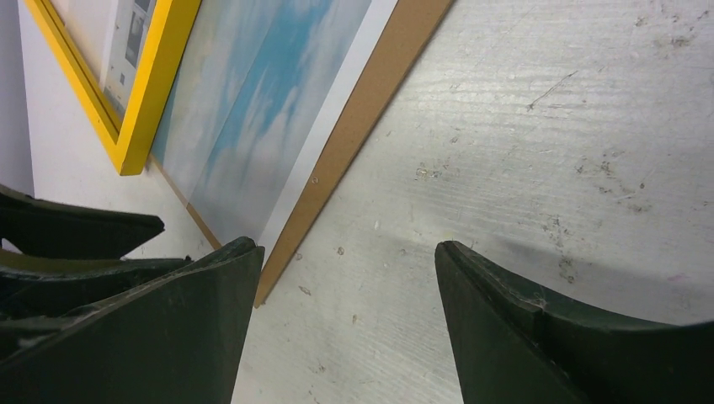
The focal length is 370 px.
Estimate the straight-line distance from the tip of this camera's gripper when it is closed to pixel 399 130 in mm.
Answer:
75

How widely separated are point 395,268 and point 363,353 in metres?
0.062

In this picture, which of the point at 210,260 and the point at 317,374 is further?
the point at 317,374

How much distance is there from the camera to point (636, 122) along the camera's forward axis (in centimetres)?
13.5

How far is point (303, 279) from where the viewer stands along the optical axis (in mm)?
248

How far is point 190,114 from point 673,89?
0.988 feet

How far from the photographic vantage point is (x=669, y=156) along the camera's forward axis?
130 mm

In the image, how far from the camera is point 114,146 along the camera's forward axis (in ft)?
1.132

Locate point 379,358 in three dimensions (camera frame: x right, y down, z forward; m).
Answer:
(0.015, 0.094, 0.218)

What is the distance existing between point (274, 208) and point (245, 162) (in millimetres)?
43

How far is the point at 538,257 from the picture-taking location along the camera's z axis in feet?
0.527

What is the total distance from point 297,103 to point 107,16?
11.30 inches

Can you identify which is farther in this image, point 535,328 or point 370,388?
point 370,388

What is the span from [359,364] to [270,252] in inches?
3.79

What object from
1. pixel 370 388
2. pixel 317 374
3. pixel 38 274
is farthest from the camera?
pixel 317 374

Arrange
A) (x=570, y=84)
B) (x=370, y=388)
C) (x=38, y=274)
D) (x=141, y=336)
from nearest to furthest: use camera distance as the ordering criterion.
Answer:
(x=141, y=336), (x=570, y=84), (x=38, y=274), (x=370, y=388)

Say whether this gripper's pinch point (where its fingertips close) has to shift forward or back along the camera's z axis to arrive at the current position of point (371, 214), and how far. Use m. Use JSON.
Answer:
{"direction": "forward", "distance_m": 0.060}

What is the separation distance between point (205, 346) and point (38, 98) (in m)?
0.630

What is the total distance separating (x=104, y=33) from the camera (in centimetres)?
37.5

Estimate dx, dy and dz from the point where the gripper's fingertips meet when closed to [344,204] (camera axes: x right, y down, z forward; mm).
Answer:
(-3, -17, 70)

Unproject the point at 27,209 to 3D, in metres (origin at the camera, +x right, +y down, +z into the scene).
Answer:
(-0.204, 0.005, 0.225)

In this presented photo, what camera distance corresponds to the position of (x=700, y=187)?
127 mm

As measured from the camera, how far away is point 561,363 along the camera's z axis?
6.1cm

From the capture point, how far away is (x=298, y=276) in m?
0.250

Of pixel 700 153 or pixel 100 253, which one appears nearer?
pixel 700 153

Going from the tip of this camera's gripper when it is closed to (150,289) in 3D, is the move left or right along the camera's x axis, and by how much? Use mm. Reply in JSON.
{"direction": "left", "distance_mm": 46}

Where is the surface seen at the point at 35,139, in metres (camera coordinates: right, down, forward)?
(-0.490, -0.096, 0.555)
